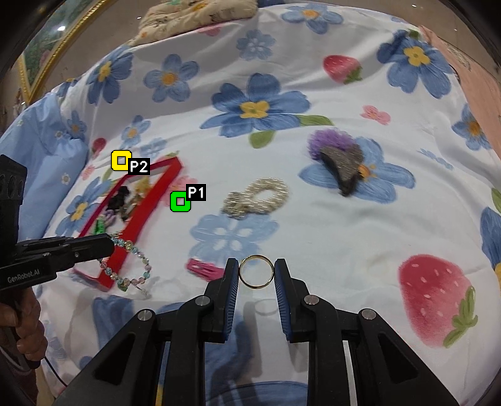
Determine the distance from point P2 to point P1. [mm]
407mm.
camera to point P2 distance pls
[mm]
507mm.
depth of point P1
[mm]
300mm.
